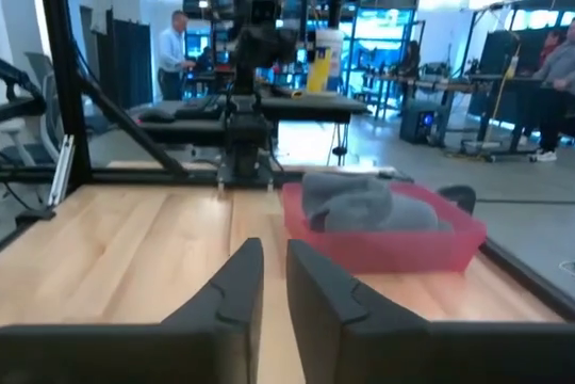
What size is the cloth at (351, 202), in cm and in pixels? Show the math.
Physical size ≈ 18.4 cm
Endpoints: (302, 202), (426, 202)
Apparent size = 426 - 302 = 124 px
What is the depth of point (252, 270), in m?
0.08
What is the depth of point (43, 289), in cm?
41.6
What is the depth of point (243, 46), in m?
0.55
